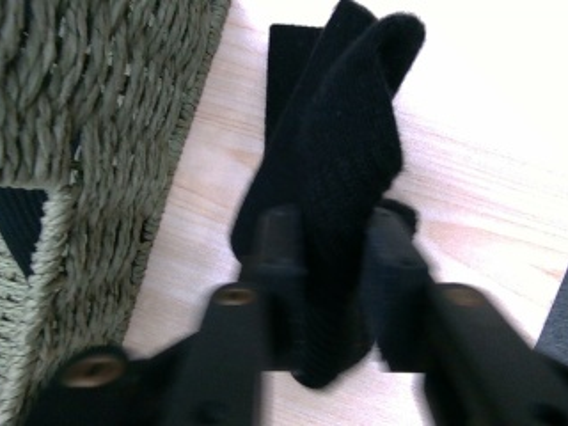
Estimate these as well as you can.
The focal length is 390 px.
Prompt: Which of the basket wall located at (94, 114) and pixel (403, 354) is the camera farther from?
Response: The basket wall located at (94, 114).

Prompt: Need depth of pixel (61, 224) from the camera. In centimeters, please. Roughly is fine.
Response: 10 cm.

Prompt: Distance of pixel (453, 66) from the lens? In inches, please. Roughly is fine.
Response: 6 in.

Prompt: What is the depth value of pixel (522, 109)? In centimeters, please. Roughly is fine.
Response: 15 cm.

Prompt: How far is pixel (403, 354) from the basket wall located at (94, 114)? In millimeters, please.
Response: 95 mm.

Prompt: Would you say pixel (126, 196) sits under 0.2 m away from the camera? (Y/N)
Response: Y.

